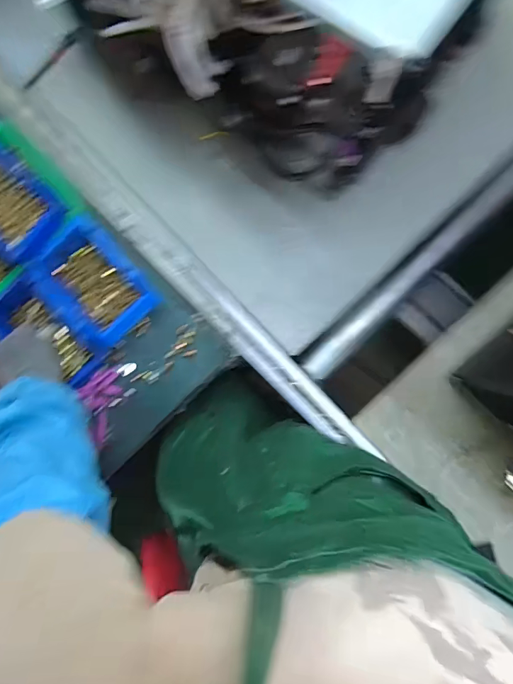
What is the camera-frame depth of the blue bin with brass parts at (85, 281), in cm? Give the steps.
Edges: (51, 238), (136, 328)
Actual size parallel to the image plane ≈ 18.0 cm
Size in pixels = sqrt((136 - 51)^2 + (328 - 238)^2) = 124 px
Focal length ≈ 420 px
Depth = focal length * actual size / size in pixels = 420 * 18.0 / 124 = 61.0 cm
